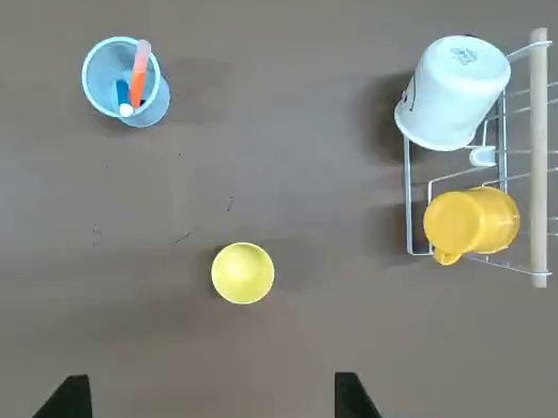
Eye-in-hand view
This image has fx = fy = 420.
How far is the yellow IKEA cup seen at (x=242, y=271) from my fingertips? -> roughly 40.3 centimeters
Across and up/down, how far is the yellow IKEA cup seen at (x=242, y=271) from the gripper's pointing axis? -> 1.2 centimeters to the right, then 4.8 centimeters down
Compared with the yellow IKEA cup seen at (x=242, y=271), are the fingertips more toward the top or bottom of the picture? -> bottom
